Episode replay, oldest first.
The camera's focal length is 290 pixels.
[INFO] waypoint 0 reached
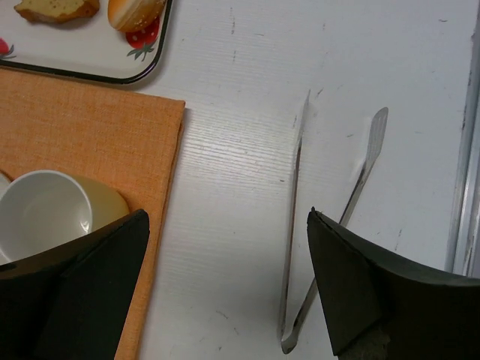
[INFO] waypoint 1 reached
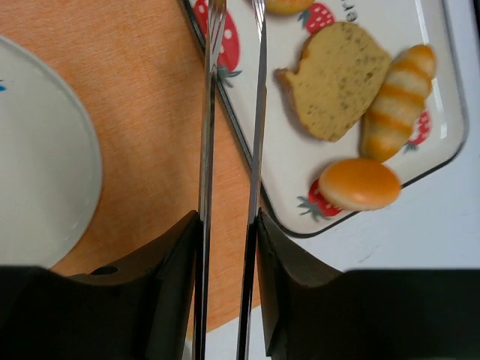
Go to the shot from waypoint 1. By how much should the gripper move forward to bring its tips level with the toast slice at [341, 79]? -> 176 millimeters
